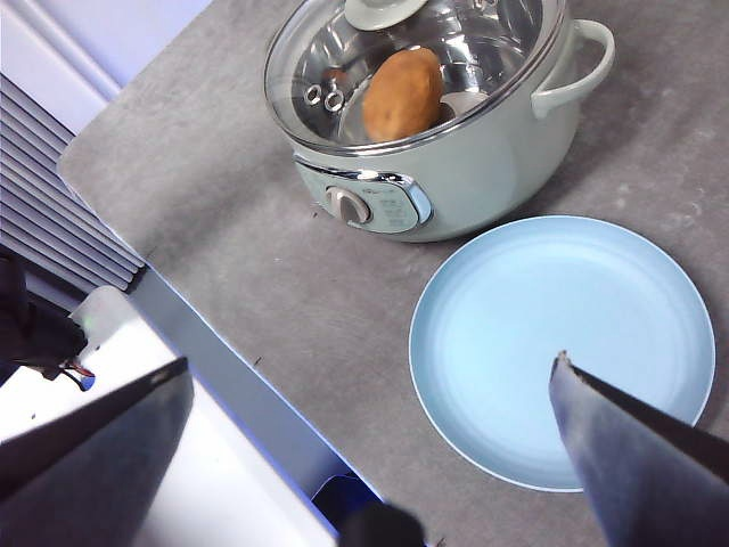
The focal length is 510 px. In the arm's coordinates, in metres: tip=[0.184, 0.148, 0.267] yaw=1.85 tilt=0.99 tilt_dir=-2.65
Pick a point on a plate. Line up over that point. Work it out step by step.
Plate: pixel (559, 342)
Spot straight below the gripper: (492, 518)
Error right in the picture ≈ 0.065 m
Error up in the picture ≈ 0.113 m
Picture right, in the arm's axes = (cos(yaw), sin(yaw)) = (cos(1.85), sin(1.85)) = (-0.276, 0.961)
Picture up, in the arm's axes = (-sin(yaw), cos(yaw)) = (-0.961, -0.276)
Move = error right × picture right + error up × picture up = 0.065 × (-0.276, 0.961) + 0.113 × (-0.961, -0.276) = (-0.127, 0.031) m
Goal = tip + move = (0.184, 0.148) + (-0.127, 0.031) = (0.057, 0.179) m
Length of the move = √((-0.127)² + 0.031²) = 0.131 m
Lined up to begin with (within 0.02 m)? 0.131 ≥ 0.02, so no
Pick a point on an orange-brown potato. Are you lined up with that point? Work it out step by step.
Orange-brown potato: pixel (401, 94)
Spot straight below the gripper: (492, 518)
Error right in the picture ≈ -0.022 m
Error up in the picture ≈ 0.298 m
Picture right, in the arm's axes = (cos(yaw), sin(yaw)) = (cos(1.85), sin(1.85)) = (-0.276, 0.961)
Picture up, in the arm's axes = (-sin(yaw), cos(yaw)) = (-0.961, -0.276)
Move = error right × picture right + error up × picture up = -0.022 × (-0.276, 0.961) + 0.298 × (-0.961, -0.276) = (-0.280, -0.103) m
Goal = tip + move = (0.184, 0.148) + (-0.280, -0.103) = (-0.096, 0.045) m
Length of the move = √((-0.280)² + (-0.103)²) = 0.298 m
Lined up (within 0.02 m)? 0.298 ≥ 0.02, so no
